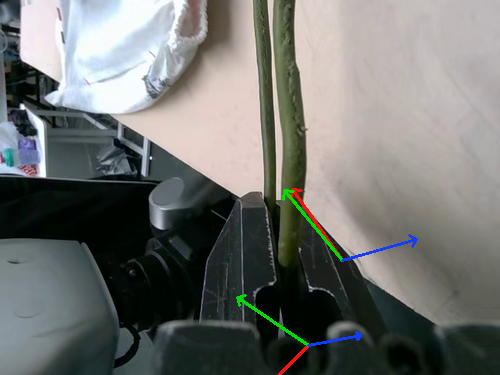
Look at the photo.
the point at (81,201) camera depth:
76 centimetres
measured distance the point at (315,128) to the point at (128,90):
18 centimetres
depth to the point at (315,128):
13 centimetres
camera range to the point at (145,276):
28 centimetres
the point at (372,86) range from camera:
11 centimetres
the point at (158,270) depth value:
29 centimetres
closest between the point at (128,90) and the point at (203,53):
The point at (203,53)
